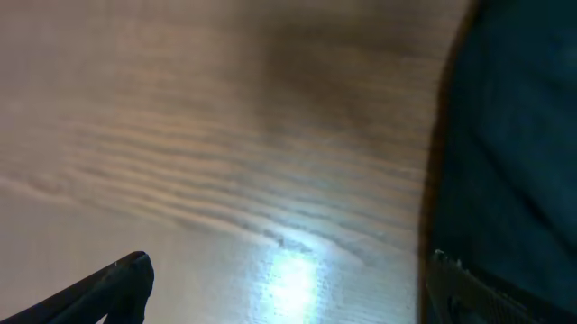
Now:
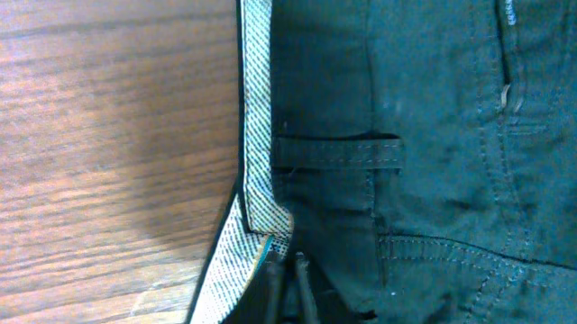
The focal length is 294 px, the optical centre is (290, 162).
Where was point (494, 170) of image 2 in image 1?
out of view
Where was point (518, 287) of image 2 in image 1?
out of view
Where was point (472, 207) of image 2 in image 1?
out of view
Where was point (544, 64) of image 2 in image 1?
out of view
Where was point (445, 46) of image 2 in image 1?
out of view
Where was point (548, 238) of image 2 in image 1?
out of view
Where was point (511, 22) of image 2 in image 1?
out of view
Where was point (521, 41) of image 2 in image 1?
out of view
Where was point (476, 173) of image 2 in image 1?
out of view
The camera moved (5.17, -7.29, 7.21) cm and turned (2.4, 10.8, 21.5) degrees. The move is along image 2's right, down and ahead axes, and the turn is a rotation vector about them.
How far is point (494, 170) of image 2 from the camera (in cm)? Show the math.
Match in image 1: out of view, so can't triangulate
Estimated depth ≈ 13.7 cm
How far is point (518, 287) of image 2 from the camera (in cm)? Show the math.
Match in image 1: out of view, so can't triangulate
Estimated depth ≈ 13.8 cm
